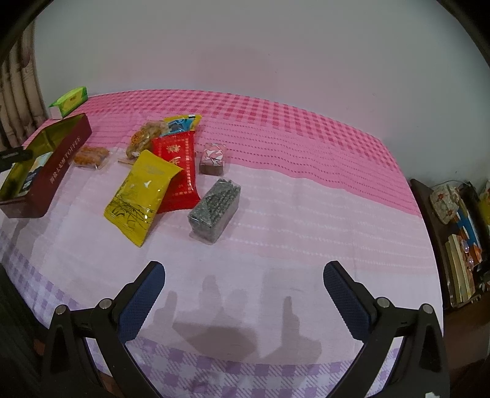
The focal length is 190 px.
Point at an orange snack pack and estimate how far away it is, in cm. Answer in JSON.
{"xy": [90, 156], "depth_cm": 22.4}
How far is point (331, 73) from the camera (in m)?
0.351
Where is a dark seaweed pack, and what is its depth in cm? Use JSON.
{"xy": [214, 208], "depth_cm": 17.9}
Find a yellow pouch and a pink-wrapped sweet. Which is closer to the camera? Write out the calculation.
Yellow pouch: pixel (141, 193), depth ≈ 18.1 cm
Pink-wrapped sweet: pixel (213, 159), depth ≈ 23.9 cm
Comparison: 18.1 < 23.9
Answer: yellow pouch
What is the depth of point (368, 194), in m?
0.280
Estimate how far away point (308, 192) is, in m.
0.256
